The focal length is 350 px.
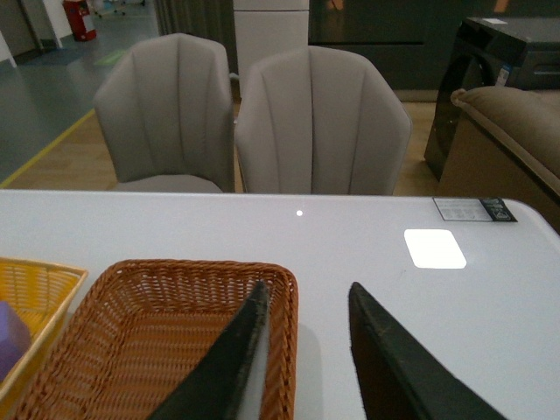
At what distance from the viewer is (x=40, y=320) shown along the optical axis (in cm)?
44.3

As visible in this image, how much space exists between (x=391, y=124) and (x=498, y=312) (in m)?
0.569

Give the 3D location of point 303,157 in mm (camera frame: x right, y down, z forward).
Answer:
(63, -159, 967)

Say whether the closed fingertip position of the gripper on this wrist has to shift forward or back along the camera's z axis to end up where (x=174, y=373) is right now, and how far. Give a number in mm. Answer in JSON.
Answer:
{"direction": "forward", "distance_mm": 277}

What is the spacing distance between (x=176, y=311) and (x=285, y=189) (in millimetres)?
614

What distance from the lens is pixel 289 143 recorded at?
94.8 cm

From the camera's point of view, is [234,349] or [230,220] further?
[230,220]

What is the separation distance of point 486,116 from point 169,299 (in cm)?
129.6

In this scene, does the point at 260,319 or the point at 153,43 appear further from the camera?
the point at 153,43

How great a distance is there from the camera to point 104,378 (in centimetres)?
37.1

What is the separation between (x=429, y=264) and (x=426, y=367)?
0.535 metres

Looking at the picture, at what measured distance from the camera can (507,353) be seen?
0.437 m

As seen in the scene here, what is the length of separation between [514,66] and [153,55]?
1.401 metres

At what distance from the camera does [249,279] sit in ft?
1.384

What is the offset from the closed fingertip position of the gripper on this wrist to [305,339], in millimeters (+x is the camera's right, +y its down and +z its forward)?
(23, 129, 322)

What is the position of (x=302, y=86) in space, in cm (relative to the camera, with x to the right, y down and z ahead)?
(5.7, -33.4, 90.6)

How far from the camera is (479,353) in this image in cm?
43.7

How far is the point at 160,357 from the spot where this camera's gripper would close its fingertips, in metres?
0.354

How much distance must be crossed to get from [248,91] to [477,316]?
707mm

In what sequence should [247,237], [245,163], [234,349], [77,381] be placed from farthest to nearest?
[245,163]
[247,237]
[77,381]
[234,349]

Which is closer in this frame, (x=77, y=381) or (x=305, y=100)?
(x=77, y=381)

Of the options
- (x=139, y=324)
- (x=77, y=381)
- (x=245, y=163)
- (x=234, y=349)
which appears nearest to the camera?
(x=234, y=349)

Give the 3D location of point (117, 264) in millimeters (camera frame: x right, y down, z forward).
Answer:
(-200, 62, 428)

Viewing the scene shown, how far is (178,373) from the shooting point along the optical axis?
378 millimetres

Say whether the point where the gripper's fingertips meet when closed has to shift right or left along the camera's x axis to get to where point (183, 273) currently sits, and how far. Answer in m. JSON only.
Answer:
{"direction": "left", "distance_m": 0.126}

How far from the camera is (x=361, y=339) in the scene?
0.273ft

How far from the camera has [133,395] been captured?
0.359 metres
